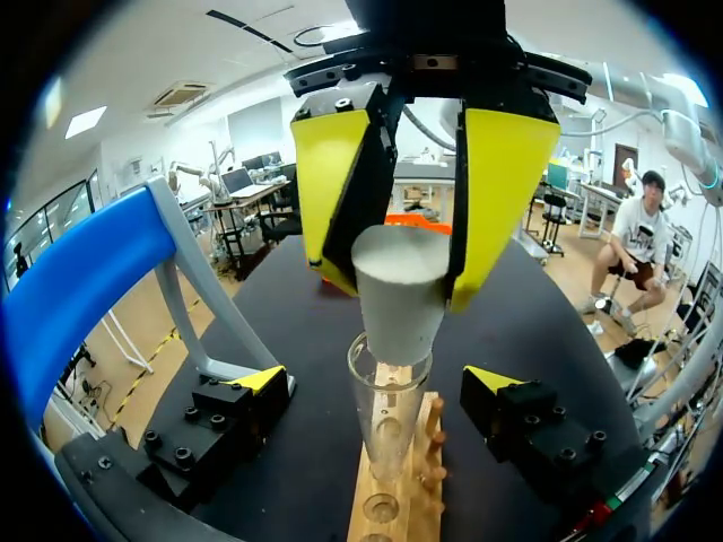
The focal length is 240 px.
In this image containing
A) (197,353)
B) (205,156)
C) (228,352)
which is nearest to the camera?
(197,353)

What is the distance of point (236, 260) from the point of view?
85.27 inches

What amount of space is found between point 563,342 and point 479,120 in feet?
1.23

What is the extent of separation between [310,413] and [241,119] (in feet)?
21.62

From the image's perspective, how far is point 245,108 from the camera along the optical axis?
159.99 inches

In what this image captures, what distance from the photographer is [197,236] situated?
3.44 meters

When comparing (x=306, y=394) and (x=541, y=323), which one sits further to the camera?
(x=541, y=323)

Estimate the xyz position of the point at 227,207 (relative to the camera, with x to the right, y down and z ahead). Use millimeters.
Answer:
(-1108, -575, 1519)

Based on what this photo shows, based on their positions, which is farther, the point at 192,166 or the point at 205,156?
the point at 205,156

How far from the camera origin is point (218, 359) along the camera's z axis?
305 mm

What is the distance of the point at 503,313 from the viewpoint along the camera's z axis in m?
0.36

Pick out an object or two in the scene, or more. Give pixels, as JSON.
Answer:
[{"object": "pale grey stopper", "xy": [397, 296]}, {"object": "clear test tube", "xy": [385, 424]}]

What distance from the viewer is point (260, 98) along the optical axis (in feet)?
12.10

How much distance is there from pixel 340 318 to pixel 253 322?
0.513 feet

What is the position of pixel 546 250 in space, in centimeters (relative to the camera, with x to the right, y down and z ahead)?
(184.7, -34.7, 206.5)

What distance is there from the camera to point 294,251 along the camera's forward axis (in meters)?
0.61

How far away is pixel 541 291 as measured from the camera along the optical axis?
0.39 m

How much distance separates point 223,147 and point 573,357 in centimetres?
699.3
